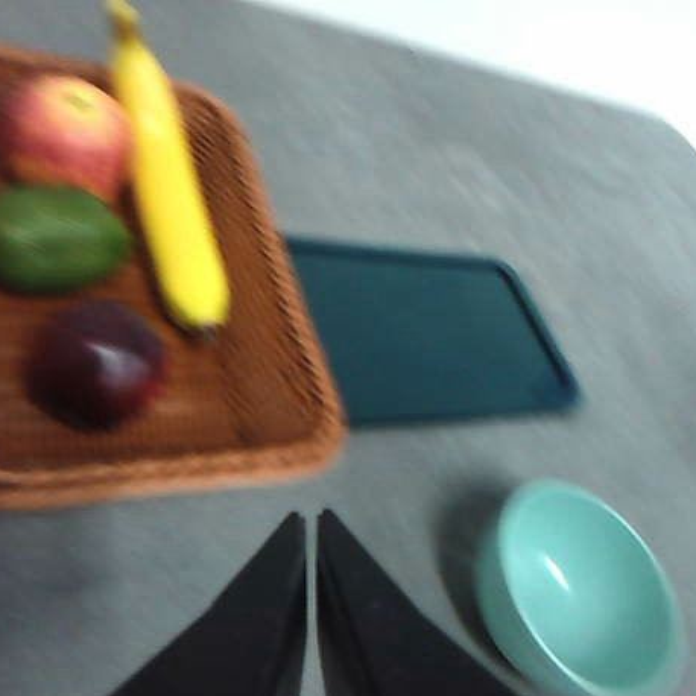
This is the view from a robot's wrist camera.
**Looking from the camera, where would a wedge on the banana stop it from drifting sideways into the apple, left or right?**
Left

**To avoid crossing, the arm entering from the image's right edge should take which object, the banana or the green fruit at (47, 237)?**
The banana

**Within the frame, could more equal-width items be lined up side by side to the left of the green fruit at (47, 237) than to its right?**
No

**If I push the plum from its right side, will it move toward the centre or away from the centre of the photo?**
Away from the centre

